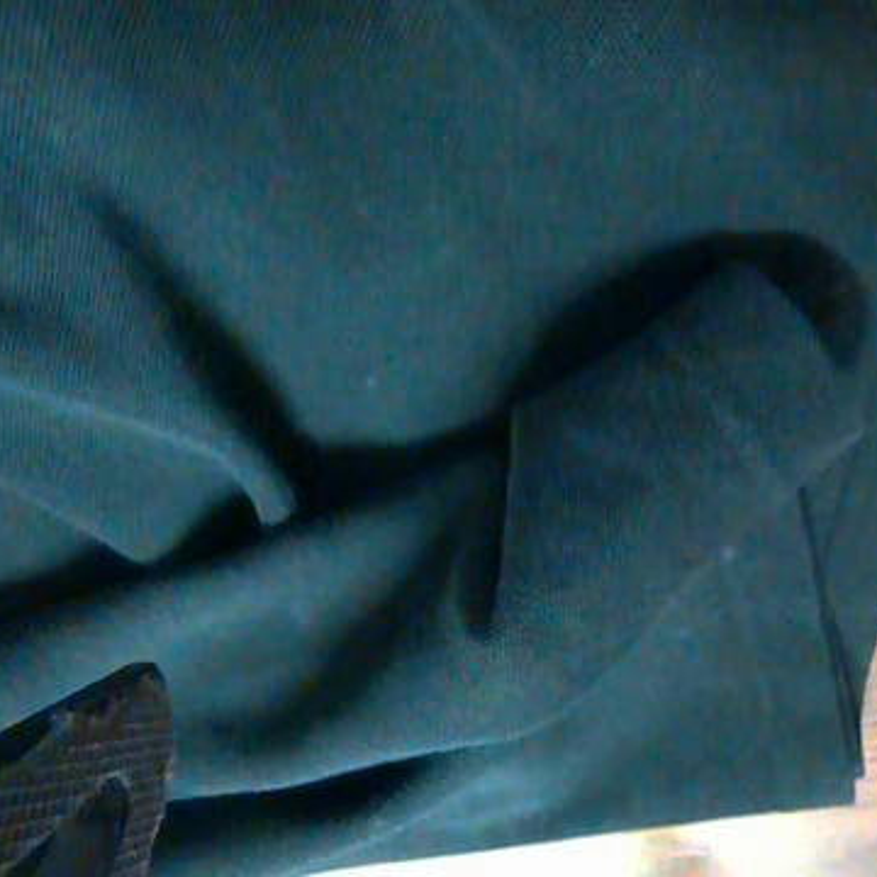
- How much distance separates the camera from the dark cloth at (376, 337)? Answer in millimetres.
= 139
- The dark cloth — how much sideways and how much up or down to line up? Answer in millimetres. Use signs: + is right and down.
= (-32, -29)
